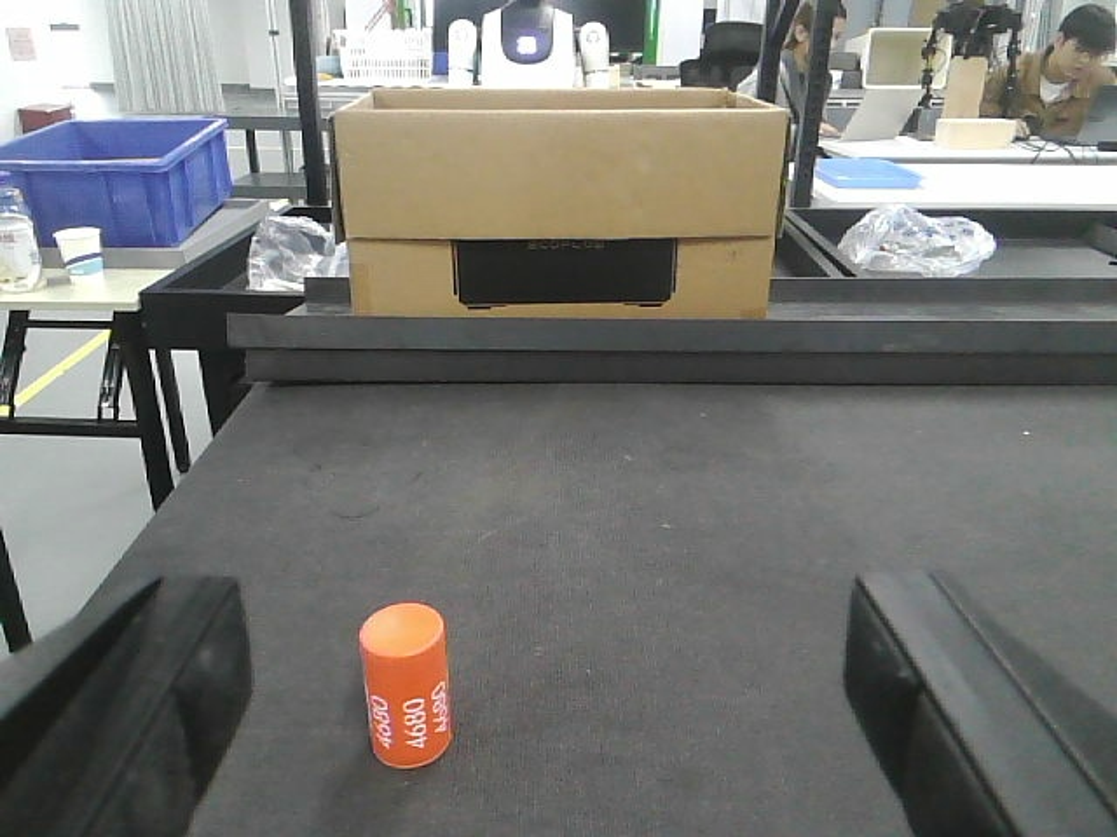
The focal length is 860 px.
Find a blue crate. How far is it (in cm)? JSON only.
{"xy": [145, 178], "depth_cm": 148.9}
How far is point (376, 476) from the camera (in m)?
0.781
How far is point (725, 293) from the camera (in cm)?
96.6
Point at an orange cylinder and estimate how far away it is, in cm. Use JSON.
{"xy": [402, 637], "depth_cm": 46.3}
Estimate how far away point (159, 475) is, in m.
1.520
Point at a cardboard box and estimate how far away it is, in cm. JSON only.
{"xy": [494, 201], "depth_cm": 90.3}
